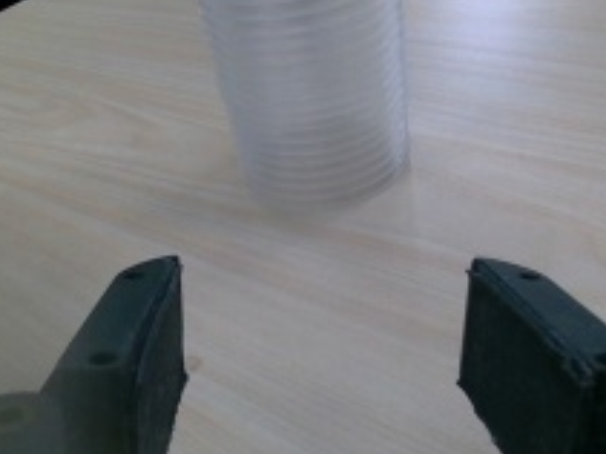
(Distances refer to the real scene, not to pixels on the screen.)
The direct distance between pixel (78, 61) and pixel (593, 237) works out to 0.33 meters.
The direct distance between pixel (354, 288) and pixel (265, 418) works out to 0.05 meters.
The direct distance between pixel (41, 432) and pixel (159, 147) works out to 0.25 meters.
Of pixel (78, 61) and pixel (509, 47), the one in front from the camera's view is pixel (509, 47).
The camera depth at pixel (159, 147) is 0.30 meters.
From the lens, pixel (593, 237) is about 0.21 meters away.
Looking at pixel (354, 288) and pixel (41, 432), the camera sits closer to pixel (41, 432).
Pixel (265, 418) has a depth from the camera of 0.17 meters.
